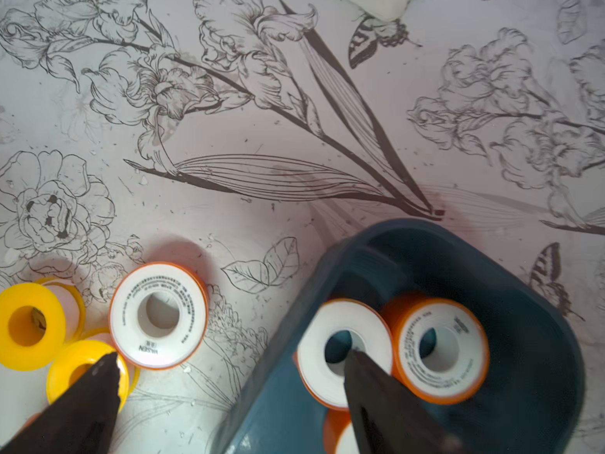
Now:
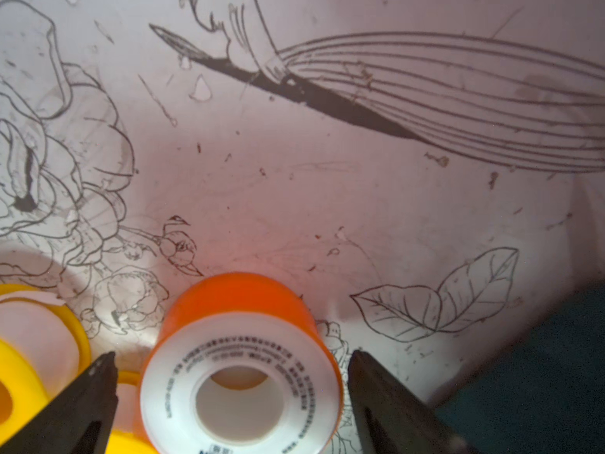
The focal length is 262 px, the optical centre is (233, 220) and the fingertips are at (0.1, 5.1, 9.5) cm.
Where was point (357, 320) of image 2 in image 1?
[227, 282]
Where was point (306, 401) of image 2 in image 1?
[189, 308]
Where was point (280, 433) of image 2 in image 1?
[179, 330]
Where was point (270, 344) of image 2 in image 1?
[170, 279]
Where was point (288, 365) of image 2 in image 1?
[179, 289]
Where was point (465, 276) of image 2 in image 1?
[275, 253]
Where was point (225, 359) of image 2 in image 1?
[150, 288]
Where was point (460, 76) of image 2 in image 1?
[247, 167]
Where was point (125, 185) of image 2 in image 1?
[110, 222]
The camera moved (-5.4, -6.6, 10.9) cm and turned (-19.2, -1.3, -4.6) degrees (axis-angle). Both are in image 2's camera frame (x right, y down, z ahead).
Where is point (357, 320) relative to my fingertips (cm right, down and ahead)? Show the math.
In image 1: (227, 282)
Lens distortion: small
With the camera's turn undone = (227, 282) rotated by (19.2, 1.3, 4.6) degrees = (232, 193)
Shift in y = 193 − 320 = -127 px
Pixels from centre = 193 − 220 = -27 px
Depth = (focal length × move down − pixels from centre × move ahead) ÷ shift = (262 × (-6.6) − (-27) × 10.9) ÷ (-127) = (-1729.2 − (-294.3)) ÷ (-127) = -1434.9 ÷ (-127) = 11.3 cm
Right of the camera ≈ 5.4 cm
Down from the camera ≈ 4.0 cm
From the fingertips = (right, down, depth) − fingertips = (5.4, 4.0, 11.3) − (0.1, 5.1, 9.5) = (5.3, -1.1, 1.8) cm
Between the fingers? no
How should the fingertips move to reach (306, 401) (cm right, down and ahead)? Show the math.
In image 1: (189, 308)
Lens distortion: small
With the camera's turn undone = (189, 308) rotated by (19.2, 1.3, 4.6) degrees = (194, 214)
Shift in y = 214 − 401 = -187 px
Pixels from centre = 214 − 220 = -6 px
Depth = (focal length × move down − pixels from centre × move ahead) ÷ shift = (262 × (-6.6) − (-6) × 10.9) ÷ (-187) = (-1729.2 − (-65.4)) ÷ (-187) = -1663.8 ÷ (-187) = 8.9 cm
Right of the camera ≈ 2.5 cm
Down from the camera ≈ 5.7 cm
From the fingertips = (right, down, depth) − fingertips = (2.5, 5.7, 8.9) − (0.1, 5.1, 9.5) = (2.4, 0.6, -0.6) cm
Between the fingers? maybe
